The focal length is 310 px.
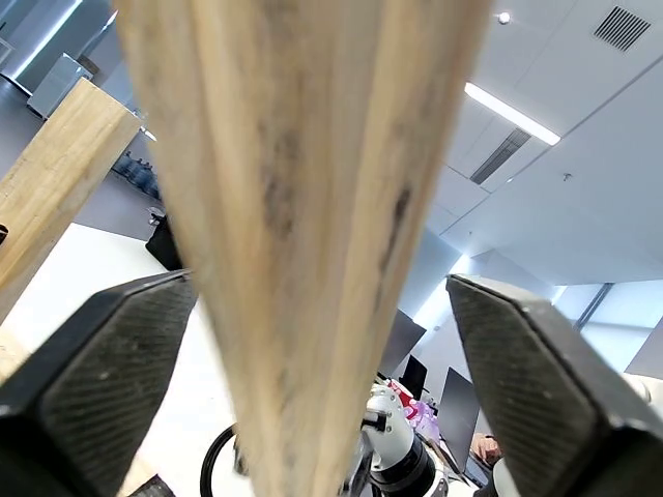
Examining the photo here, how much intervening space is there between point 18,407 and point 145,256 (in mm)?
771

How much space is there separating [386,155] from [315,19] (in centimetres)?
3.5

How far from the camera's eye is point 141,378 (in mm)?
72

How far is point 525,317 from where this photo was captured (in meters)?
0.072

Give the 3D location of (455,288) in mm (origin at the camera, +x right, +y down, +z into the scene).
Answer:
(39, 7, 97)

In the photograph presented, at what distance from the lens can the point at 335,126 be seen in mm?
78

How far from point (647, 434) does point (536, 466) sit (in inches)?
1.02

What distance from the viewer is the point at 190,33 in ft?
0.258

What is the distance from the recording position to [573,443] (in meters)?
0.072

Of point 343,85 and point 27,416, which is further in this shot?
point 343,85

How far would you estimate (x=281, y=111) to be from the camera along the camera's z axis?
0.076m

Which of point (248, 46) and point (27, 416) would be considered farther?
point (248, 46)

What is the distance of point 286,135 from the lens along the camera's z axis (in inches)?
3.07

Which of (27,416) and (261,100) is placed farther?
(261,100)

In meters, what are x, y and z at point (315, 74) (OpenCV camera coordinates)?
(-0.004, -0.045, 0.073)

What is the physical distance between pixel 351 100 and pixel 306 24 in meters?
0.018

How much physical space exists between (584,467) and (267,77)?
11.5cm

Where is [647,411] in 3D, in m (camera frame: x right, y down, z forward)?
(0.070, 0.032, 0.068)

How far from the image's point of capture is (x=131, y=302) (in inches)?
2.69

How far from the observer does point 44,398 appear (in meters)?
0.051
